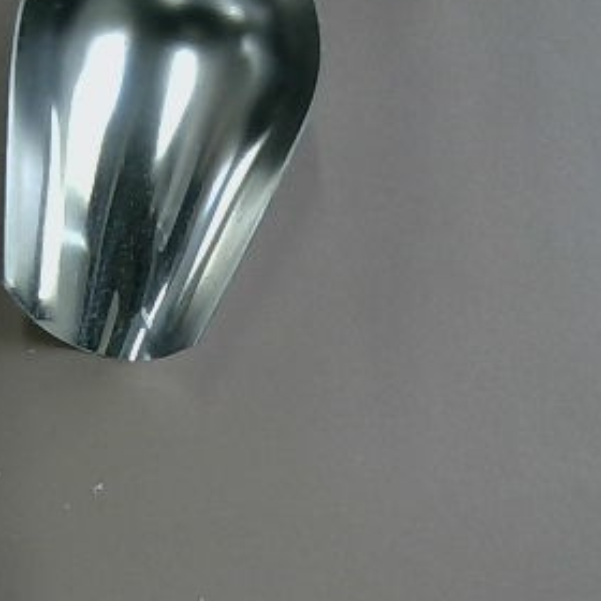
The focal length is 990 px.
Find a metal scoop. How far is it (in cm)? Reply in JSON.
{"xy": [153, 132], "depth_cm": 32.7}
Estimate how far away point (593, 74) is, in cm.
35.7
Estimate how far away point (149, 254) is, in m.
0.33
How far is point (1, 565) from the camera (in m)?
0.35
